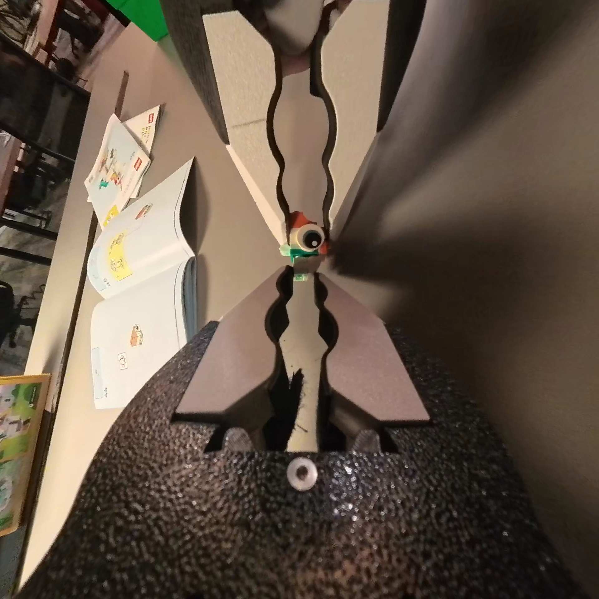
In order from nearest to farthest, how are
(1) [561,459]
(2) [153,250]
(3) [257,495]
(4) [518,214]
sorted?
(3) [257,495] → (1) [561,459] → (4) [518,214] → (2) [153,250]

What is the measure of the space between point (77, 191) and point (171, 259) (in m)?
0.39

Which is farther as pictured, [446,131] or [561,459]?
[446,131]

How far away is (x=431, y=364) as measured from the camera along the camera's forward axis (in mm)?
79

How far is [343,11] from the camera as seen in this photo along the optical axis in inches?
3.61

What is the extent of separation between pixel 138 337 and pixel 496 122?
0.31 m

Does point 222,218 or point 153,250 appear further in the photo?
point 153,250

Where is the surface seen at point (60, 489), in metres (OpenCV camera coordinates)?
(-0.277, 0.221, 0.292)

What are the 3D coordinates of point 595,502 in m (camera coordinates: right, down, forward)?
(0.104, 0.072, 0.089)

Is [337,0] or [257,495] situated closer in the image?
[257,495]

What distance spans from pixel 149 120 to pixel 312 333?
37.9 cm

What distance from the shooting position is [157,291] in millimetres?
237

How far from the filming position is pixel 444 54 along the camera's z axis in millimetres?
147

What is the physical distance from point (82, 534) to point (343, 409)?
0.06 meters

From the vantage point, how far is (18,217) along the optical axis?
3642 millimetres

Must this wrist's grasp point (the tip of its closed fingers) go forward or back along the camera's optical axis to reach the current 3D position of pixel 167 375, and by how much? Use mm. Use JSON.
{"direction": "back", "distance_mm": 78}

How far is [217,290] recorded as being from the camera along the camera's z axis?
21.3 centimetres

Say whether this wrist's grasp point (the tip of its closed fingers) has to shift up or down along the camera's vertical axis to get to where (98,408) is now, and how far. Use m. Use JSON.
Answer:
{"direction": "down", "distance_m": 0.135}

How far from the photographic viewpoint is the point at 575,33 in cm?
11.6

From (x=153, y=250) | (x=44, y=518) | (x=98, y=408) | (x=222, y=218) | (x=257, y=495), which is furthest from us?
(x=44, y=518)

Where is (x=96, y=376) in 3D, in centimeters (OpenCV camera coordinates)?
(-22.7, 8.6, 28.2)

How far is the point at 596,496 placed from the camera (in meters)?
0.09

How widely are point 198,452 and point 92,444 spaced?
12.62 inches

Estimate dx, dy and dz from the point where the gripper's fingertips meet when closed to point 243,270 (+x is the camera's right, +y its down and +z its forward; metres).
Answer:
(-0.045, -0.008, 0.049)

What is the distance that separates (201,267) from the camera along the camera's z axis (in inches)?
9.05

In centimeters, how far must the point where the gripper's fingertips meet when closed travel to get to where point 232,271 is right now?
7.9

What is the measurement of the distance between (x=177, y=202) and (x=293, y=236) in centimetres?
15.9
